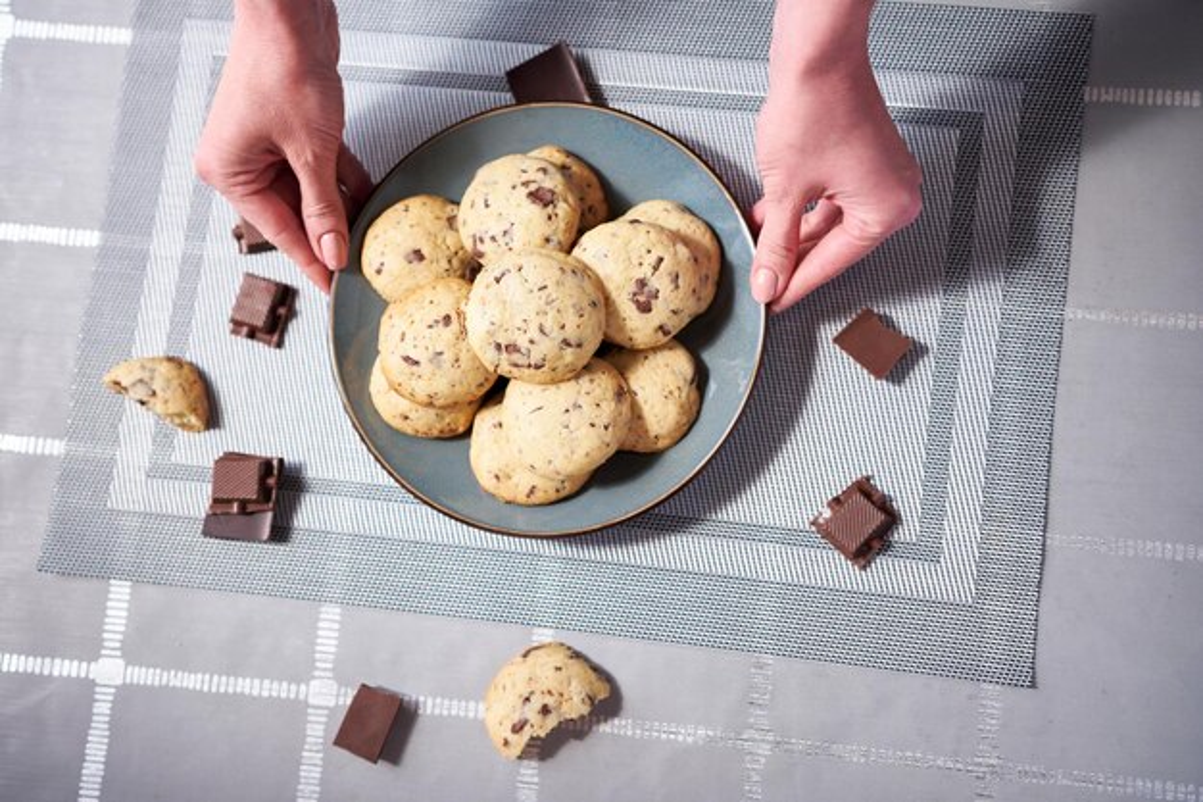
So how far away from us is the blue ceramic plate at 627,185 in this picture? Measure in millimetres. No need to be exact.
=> about 711 mm
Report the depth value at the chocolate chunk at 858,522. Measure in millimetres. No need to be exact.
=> about 729 mm
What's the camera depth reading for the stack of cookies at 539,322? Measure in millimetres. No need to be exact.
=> about 641 mm
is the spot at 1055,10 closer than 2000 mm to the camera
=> yes
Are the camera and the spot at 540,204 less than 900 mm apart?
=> yes
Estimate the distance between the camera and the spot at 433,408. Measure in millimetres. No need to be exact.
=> about 688 mm
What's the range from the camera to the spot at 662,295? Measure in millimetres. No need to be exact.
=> about 664 mm
